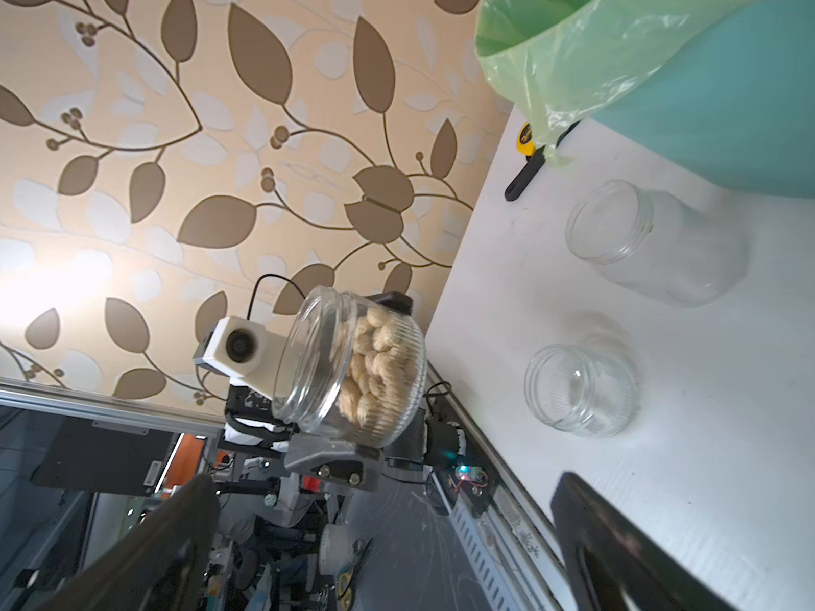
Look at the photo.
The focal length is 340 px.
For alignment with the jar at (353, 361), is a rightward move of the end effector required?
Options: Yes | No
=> No
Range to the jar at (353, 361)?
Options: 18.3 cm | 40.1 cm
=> 18.3 cm
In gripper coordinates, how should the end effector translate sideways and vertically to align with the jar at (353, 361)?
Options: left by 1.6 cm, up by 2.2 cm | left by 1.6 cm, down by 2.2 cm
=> left by 1.6 cm, down by 2.2 cm
